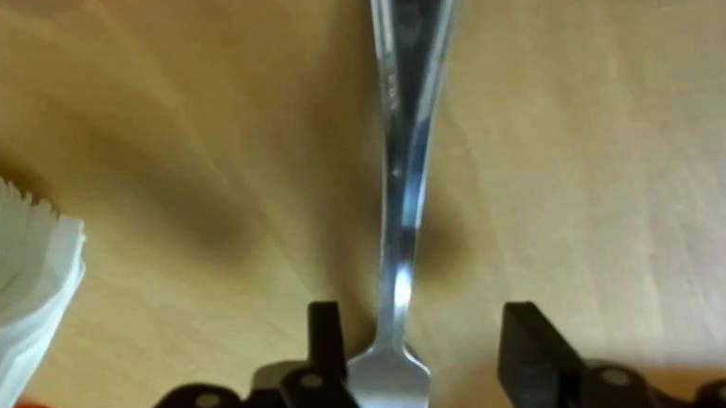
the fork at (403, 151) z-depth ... 153 millimetres.
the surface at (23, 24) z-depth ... 140 millimetres.
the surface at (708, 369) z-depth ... 194 millimetres.
